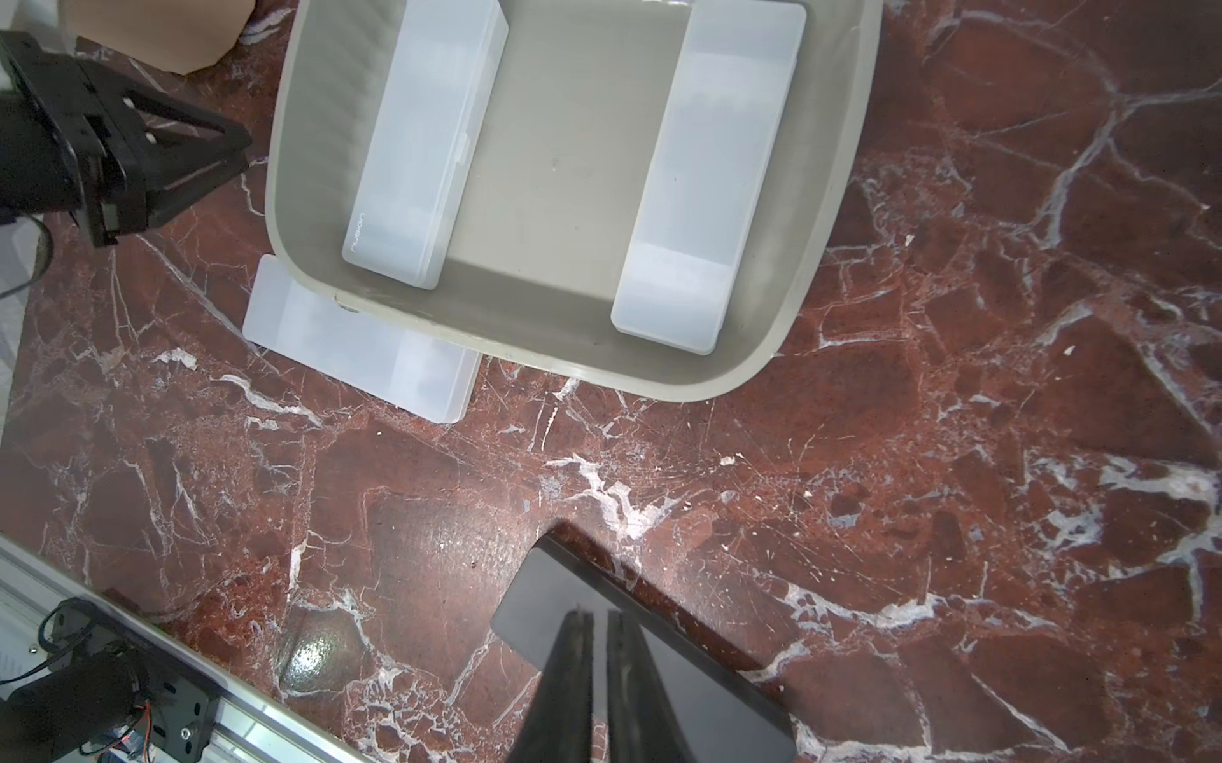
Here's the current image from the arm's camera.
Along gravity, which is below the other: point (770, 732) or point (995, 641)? point (995, 641)
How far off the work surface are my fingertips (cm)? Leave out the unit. 20.4
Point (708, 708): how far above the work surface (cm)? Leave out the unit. 2.6
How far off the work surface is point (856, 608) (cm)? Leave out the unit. 0.0
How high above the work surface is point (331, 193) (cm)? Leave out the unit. 2.5
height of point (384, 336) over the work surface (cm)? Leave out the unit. 2.3
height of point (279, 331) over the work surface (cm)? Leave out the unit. 2.5
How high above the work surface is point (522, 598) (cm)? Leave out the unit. 2.6
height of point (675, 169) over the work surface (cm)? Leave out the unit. 2.7
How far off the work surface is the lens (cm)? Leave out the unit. 29.7
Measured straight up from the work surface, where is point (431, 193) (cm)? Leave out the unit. 2.7
